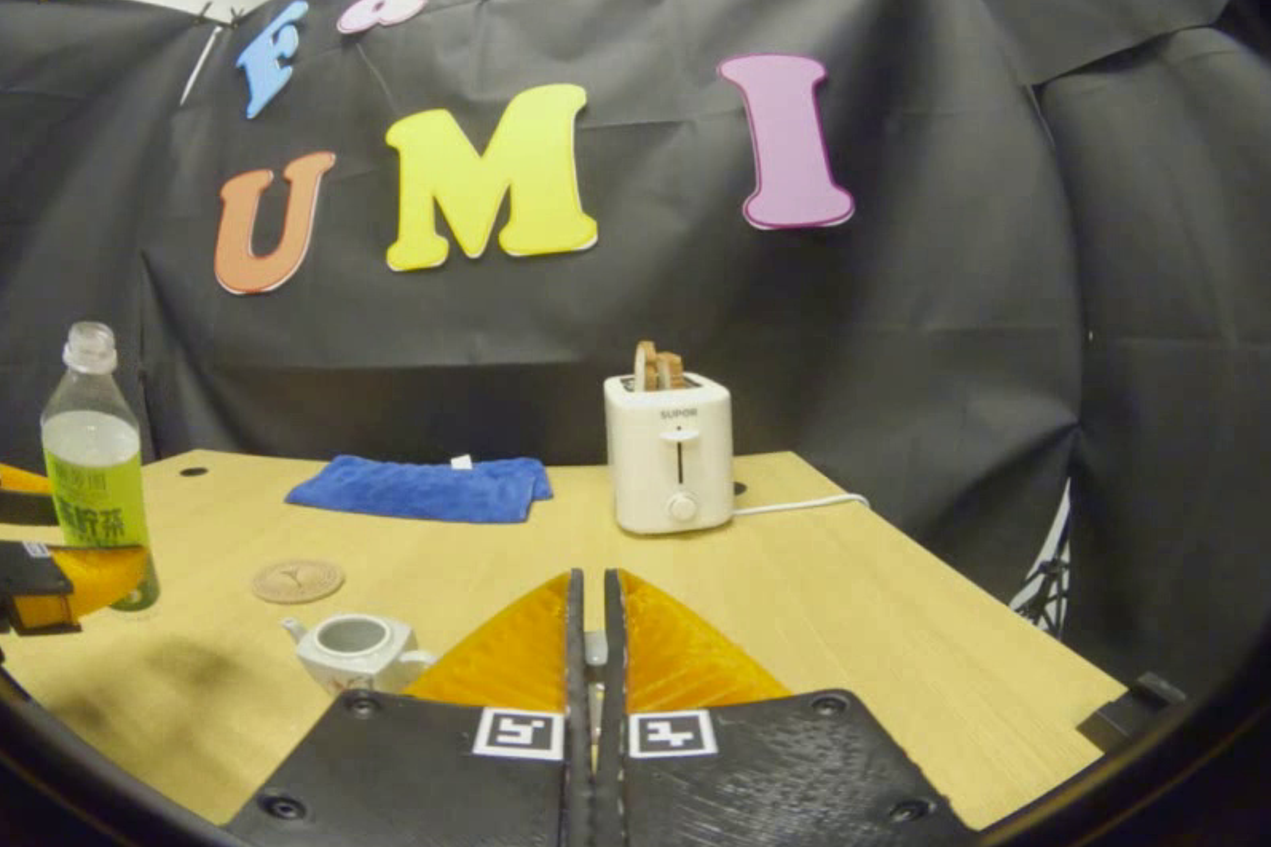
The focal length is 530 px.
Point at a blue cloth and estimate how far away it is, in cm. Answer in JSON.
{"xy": [487, 493], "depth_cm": 66.9}
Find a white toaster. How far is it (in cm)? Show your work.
Position in the image: (670, 421)
Opposite edges: (607, 456), (731, 449)
Size in the image = √((731 - 607)² + (456 - 449)²) = 124 px
Real size ≈ 13.0 cm
Depth = focal length × real size / size in the image = 530 × 13.0 / 124 = 55.6 cm
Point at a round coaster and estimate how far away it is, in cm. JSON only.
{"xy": [295, 581], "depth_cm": 40.5}
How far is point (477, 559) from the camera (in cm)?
49.7
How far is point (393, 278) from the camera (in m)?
0.84
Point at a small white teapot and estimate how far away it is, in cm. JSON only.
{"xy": [359, 653], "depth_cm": 22.6}
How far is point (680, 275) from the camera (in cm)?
73.9
